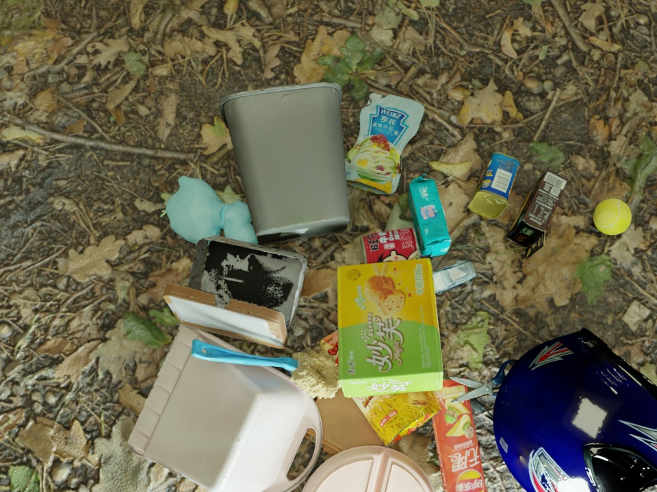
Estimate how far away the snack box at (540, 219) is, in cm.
108.6
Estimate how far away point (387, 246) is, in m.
1.045
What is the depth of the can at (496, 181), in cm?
110.0
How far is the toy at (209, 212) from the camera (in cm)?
107.8
